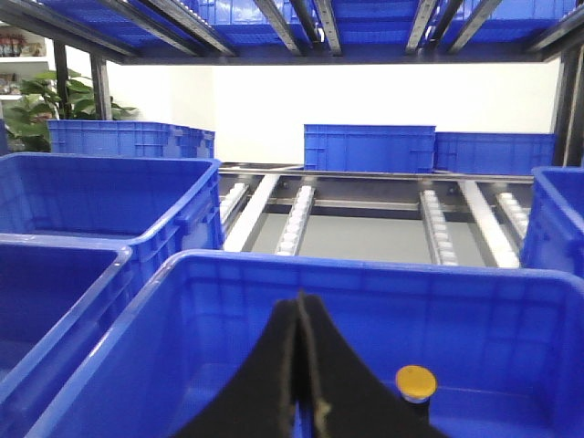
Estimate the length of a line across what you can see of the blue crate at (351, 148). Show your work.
Physical span ≈ 39.7 cm
Opposite edges: (304, 147), (432, 149)
Span in pixels = √((432 − 304)² + (149 − 147)²) = 128 px
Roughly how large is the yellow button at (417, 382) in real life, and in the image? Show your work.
Physical span ≈ 3.8 cm
Opposite edges: (396, 382), (436, 382)
Span in pixels = 436 − 396 = 40 px
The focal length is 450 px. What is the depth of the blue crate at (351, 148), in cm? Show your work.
Distance = focal length × physical span ÷ span in pixels = 450 × 39.7 ÷ 128 = 139.6 cm
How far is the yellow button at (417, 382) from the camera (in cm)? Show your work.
Distance = focal length × physical span ÷ span in pixels = 450 × 3.8 ÷ 40 = 42.8 cm
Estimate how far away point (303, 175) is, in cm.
111.8
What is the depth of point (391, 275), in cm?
46.1
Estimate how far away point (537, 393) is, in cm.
48.5
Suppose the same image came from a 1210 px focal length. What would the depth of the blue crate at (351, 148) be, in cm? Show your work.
Distance = focal length × physical span ÷ span in pixels = 1210 × 39.7 ÷ 128 = 375.3 cm
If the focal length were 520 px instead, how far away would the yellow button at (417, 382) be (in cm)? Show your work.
Distance = focal length × physical span ÷ span in pixels = 520 × 3.8 ÷ 40 = 49.4 cm
